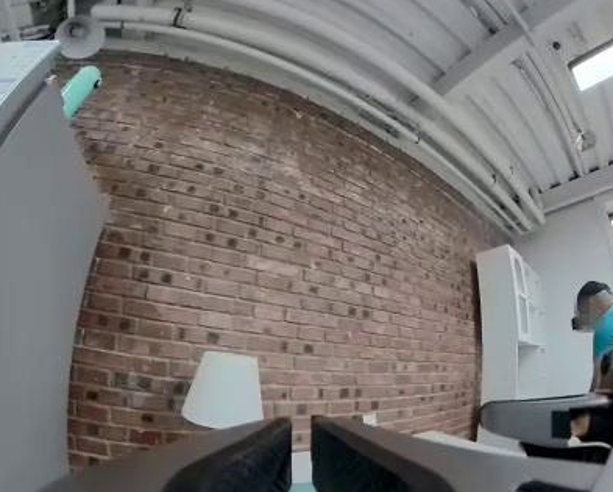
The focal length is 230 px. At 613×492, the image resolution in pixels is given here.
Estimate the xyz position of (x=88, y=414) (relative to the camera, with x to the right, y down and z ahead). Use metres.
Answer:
(-0.652, 0.451, 0.410)

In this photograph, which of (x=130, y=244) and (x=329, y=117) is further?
(x=329, y=117)

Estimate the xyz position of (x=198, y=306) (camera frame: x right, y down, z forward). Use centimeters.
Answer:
(-34.8, 18.5, 69.4)

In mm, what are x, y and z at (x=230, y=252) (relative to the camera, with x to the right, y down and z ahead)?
(-268, 16, 811)

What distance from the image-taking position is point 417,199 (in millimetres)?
1487

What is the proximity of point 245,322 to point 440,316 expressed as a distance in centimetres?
111.2

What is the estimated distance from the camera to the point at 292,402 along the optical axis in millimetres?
698

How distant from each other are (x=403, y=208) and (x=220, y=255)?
107.3cm

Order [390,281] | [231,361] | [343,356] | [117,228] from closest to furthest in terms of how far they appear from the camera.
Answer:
[231,361] < [117,228] < [343,356] < [390,281]

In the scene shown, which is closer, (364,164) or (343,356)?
(343,356)

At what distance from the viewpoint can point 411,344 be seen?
104.5cm

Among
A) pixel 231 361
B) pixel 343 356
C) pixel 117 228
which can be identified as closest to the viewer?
pixel 231 361

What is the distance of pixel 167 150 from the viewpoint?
84.9 cm

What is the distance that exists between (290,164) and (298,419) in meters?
1.062

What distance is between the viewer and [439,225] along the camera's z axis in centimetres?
152.0

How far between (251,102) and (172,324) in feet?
3.598

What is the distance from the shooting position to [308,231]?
993 mm

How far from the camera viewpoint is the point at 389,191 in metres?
1.364

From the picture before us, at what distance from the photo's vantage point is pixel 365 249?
1111mm

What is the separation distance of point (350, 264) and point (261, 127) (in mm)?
763

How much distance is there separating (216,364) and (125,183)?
2.374 feet

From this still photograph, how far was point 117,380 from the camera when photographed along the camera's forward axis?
0.496m

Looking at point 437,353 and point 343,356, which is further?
point 437,353
